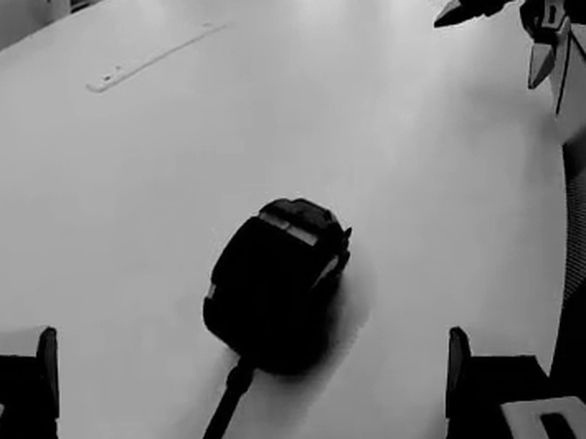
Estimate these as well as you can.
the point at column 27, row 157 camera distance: 32.8 cm.
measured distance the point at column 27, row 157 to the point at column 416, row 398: 45.9 cm.
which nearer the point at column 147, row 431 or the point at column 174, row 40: The point at column 147, row 431.
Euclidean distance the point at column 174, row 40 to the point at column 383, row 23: 40.0 cm.
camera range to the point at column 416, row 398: 18.9 cm.
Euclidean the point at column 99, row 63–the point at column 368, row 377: 59.9 cm.
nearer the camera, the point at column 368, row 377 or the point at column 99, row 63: The point at column 368, row 377.
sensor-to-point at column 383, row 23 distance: 58.1 cm.
